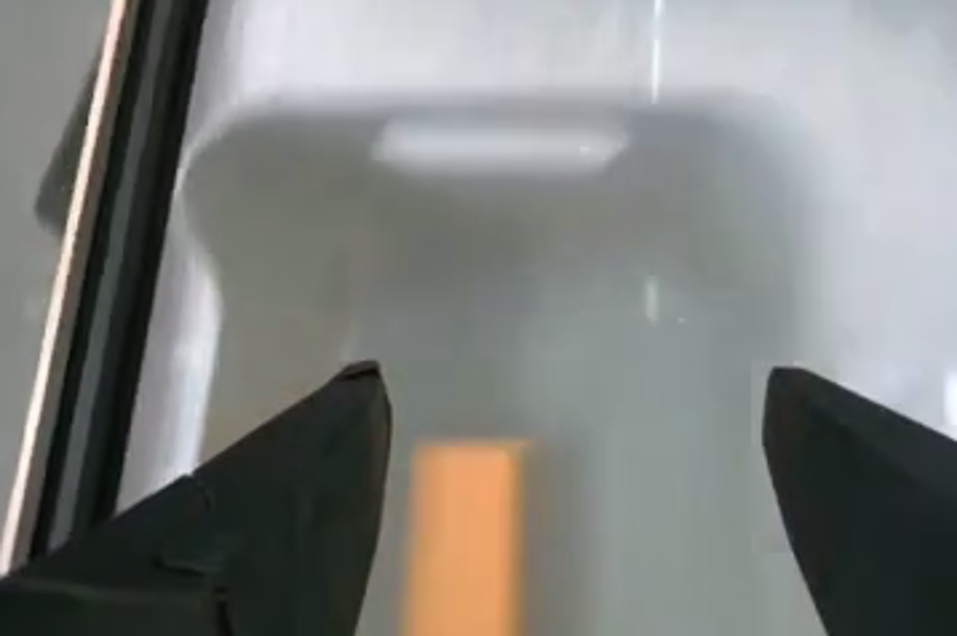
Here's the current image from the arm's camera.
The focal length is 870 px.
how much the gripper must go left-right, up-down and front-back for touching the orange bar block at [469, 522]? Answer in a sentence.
For the tool tip to get to the orange bar block at [469, 522], move it 1.9 centimetres to the left, 9.1 centimetres down and 9.5 centimetres forward.
